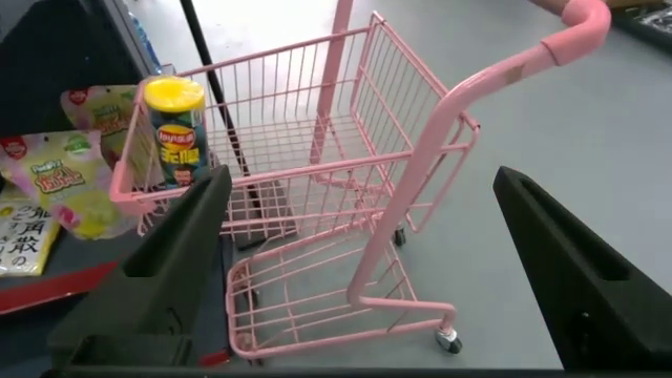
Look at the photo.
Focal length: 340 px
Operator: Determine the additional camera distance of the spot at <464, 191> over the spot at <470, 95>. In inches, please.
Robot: It's 41.1 in deeper.
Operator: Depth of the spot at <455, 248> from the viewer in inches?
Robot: Approximately 48.9 in.
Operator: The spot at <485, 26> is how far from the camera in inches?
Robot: The depth is 94.0 in.
